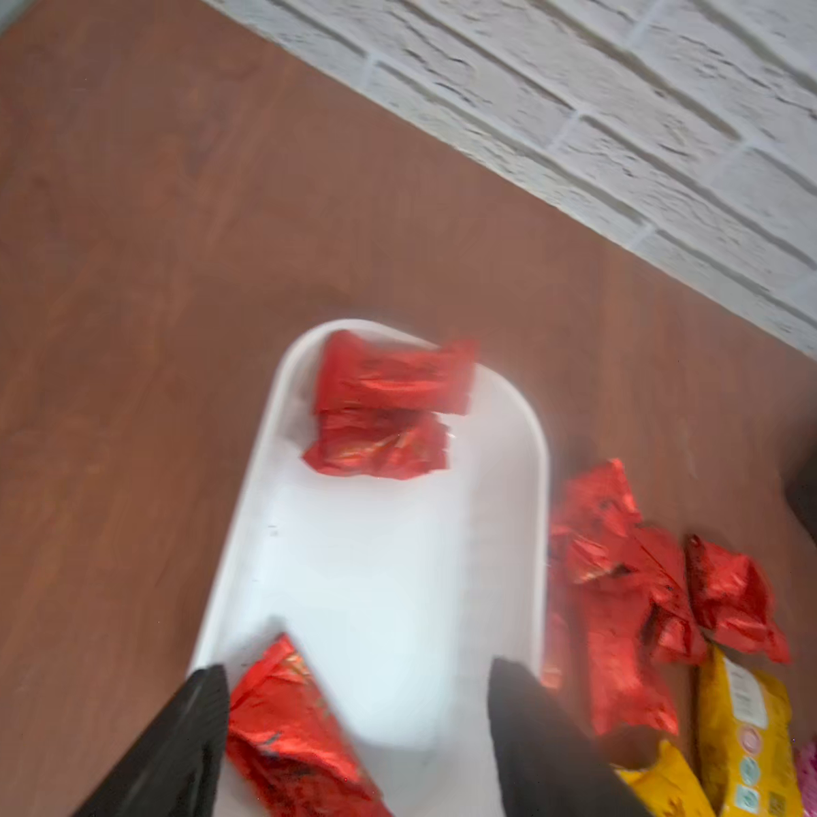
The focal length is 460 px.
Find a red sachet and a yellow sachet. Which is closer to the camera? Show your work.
Red sachet: pixel (287, 747), depth ≈ 22.3 cm
Yellow sachet: pixel (746, 756), depth ≈ 28.9 cm
Comparison: 22.3 < 28.9
Closer: red sachet
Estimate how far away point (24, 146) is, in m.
0.303
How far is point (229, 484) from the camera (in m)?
0.274
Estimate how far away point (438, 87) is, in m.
0.420
